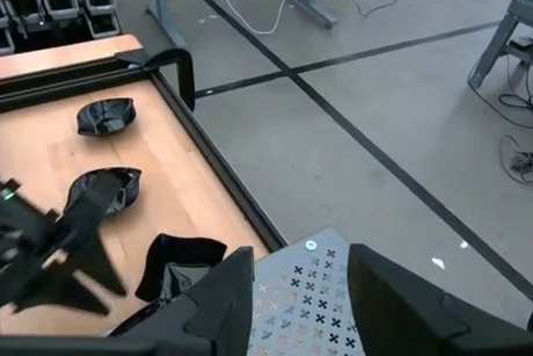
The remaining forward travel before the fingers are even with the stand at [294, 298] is 13.5 cm.
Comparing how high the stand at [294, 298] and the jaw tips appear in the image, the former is lower.
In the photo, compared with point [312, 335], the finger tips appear higher.
